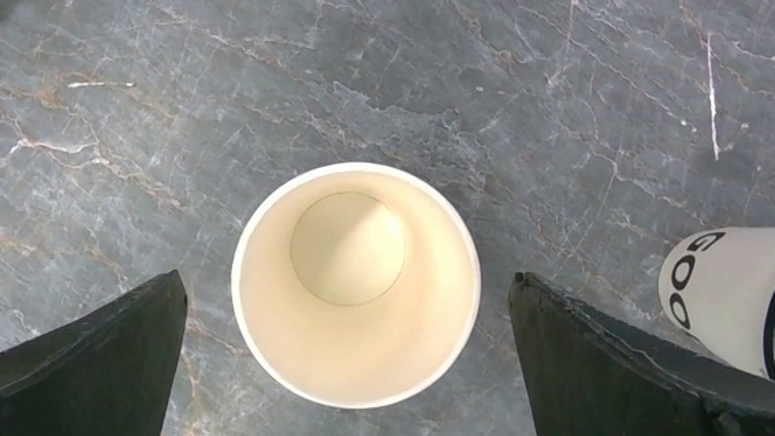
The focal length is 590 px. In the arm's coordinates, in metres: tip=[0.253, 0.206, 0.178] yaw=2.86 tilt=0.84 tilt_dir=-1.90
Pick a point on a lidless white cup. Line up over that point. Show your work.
Lidless white cup: at (357, 264)
Going straight down, the gripper lands at: (335, 235)
Gap right in the image ≈ 0.012 m
Gap up in the image ≈ -0.016 m
Image right, in the arm's axes = (cos(yaw), sin(yaw)) = (cos(2.86), sin(2.86)) = (-0.961, 0.278)
Image up, in the arm's axes = (-sin(yaw), cos(yaw)) = (-0.278, -0.961)
Move = gap right * image right + gap up * image up = 0.012 * (-0.961, 0.278) + (-0.016) * (-0.278, -0.961) = (-0.007, 0.019) m
New position = tip + move = (0.253, 0.206) + (-0.007, 0.019) = (0.246, 0.225) m
Length of the move = sqrt((-0.007)^2 + 0.019^2) = 0.02025 m
Already lined up (within 0.02 m)? 0.02025 >= 0.02, so no
